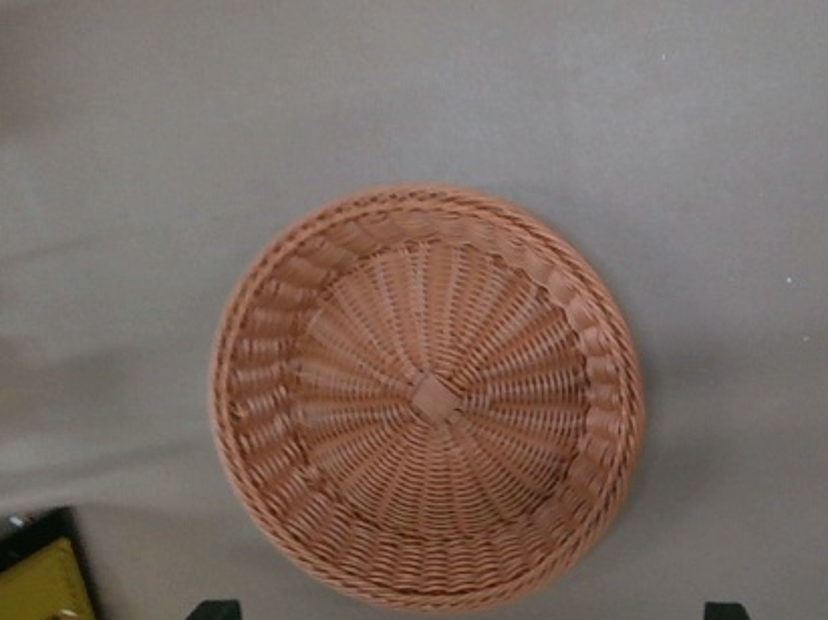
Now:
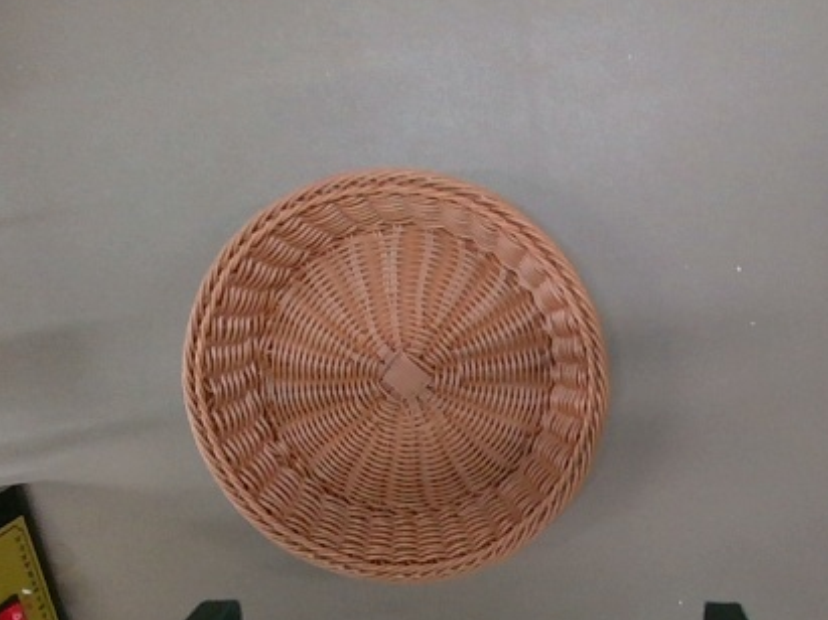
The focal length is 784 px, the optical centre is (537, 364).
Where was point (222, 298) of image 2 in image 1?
[246, 321]
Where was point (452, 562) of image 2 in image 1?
[482, 593]
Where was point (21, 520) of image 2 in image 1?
[64, 541]
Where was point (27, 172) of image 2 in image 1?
[68, 200]
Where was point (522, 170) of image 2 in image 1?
[552, 181]
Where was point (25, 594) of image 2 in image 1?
[66, 616]
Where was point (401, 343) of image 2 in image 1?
[429, 364]
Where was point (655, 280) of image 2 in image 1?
[697, 294]
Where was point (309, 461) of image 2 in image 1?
[339, 486]
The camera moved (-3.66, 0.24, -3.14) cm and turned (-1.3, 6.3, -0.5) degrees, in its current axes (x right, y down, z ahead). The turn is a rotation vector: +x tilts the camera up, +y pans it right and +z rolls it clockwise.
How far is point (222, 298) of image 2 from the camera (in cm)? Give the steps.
In image 1: (246, 321)
Lens distortion: small
Without the rotation = (246, 321) rotated by (1.3, -6.3, 0.5) degrees = (143, 298)
Parallax in x = 143 − 222 = -79 px
Pixels from centre = 143 − 537 = -394 px
Depth = (focal length × move right − pixels from centre × move ahead) ÷ parallax = (784 × (-3.66) − (-394) × (-3.14)) ÷ (-79) = (-2869.44 − 1237.16) ÷ (-79) = -4106.6 ÷ (-79) = 52.0 cm
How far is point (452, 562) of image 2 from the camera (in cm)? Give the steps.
In image 1: (482, 593)
Lens distortion: small
Without the rotation = (482, 593) rotated by (1.3, -6.3, 0.5) degrees = (393, 576)
Parallax in x = 393 − 452 = -59 px
Pixels from centre = 393 − 537 = -144 px
Depth = (focal length × move right − pixels from centre × move ahead) ÷ parallax = (784 × (-3.66) − (-144) × (-3.14)) ÷ (-59) = (-2869.44 − 452.16) ÷ (-59) = -3321.6 ÷ (-59) = 56.3 cm
